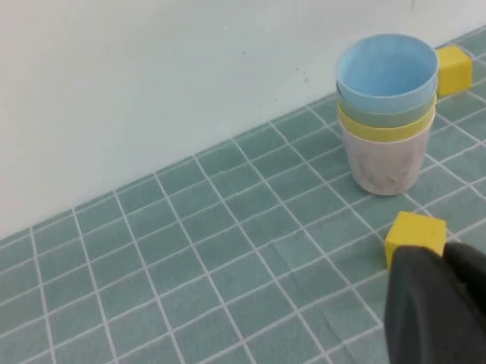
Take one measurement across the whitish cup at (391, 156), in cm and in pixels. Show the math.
Physical span ≈ 6.8 cm
Edges: (348, 160), (425, 154)
Span in the image = √((425 − 348)² + (160 − 154)²) = 77 px
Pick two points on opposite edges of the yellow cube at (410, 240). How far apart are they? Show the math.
Physical span ≈ 4.4 cm
Edges: (386, 240), (445, 240)
Span in the image = 445 − 386 = 59 px
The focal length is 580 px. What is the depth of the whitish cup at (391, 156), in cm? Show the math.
Depth = focal length × physical span / span in the image = 580 × 6.8 / 77 = 51.2 cm
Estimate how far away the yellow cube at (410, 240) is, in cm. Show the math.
Depth = focal length × physical span / span in the image = 580 × 4.4 / 59 = 43.3 cm
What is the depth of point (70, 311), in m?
0.532
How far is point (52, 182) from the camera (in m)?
0.633
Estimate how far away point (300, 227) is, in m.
0.543
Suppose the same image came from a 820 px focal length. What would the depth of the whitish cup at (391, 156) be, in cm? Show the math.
Depth = focal length × physical span / span in the image = 820 × 6.8 / 77 = 72.4 cm
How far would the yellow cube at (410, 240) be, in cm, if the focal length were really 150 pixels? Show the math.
Depth = focal length × physical span / span in the image = 150 × 4.4 / 59 = 11.2 cm
